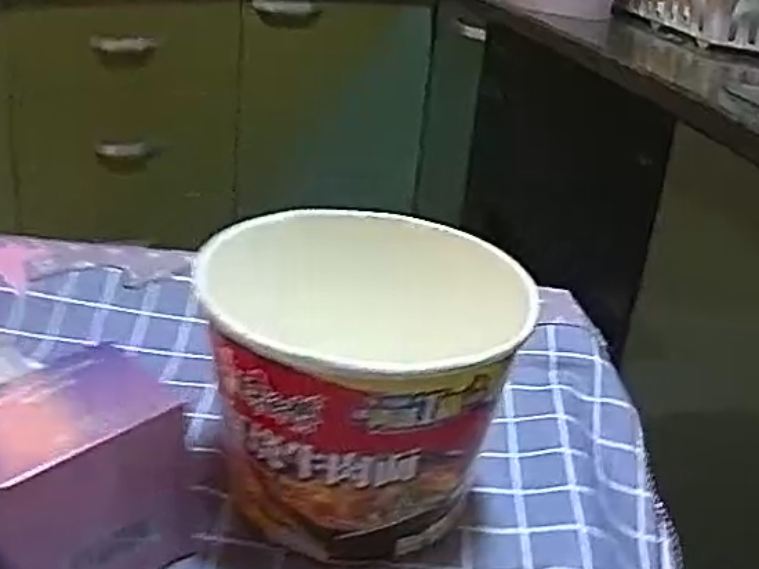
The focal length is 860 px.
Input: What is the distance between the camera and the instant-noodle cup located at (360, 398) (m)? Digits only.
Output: 0.287
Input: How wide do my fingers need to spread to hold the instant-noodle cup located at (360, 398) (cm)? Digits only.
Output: 10.3
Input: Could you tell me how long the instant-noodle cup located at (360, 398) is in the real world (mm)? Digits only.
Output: 147
